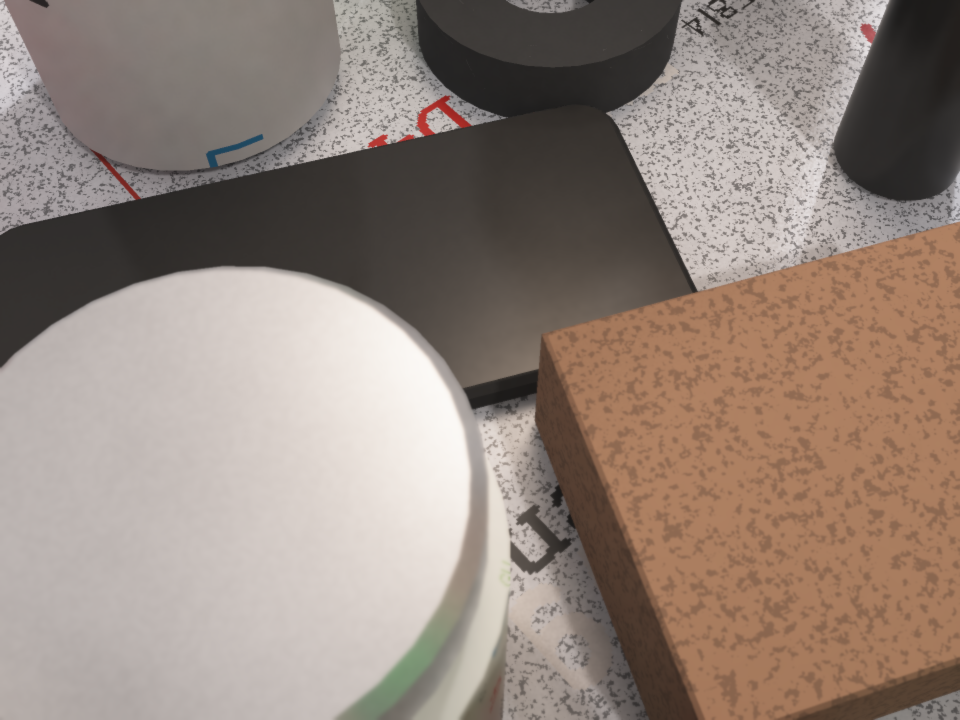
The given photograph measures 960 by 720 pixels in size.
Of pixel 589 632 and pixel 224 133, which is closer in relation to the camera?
pixel 589 632

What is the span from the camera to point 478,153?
0.259 metres

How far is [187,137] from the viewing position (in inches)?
9.87

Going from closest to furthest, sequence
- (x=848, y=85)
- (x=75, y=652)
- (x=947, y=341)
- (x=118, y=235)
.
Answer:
(x=75, y=652), (x=947, y=341), (x=118, y=235), (x=848, y=85)

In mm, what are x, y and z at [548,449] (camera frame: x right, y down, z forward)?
(14, 19, 223)

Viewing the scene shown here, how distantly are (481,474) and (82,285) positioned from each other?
0.519 ft

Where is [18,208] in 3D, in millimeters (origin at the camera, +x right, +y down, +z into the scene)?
(-113, -37, 262)

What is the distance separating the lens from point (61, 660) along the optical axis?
0.101 metres

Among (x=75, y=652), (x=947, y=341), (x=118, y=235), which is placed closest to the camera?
(x=75, y=652)

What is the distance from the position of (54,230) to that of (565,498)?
0.439 ft

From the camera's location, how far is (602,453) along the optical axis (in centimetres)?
18.6

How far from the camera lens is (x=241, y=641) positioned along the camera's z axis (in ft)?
0.335

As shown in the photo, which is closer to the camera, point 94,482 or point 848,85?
point 94,482

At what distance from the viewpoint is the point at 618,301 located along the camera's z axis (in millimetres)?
236

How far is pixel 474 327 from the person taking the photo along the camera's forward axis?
9.18 inches

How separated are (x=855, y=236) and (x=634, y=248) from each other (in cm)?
5.6

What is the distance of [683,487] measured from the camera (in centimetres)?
18.3

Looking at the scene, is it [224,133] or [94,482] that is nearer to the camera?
[94,482]

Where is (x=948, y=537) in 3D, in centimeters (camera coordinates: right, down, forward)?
(7.8, 3.0, 17.8)

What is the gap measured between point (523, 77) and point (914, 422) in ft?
0.421

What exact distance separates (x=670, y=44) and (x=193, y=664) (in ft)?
0.737

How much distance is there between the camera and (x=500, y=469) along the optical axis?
224mm
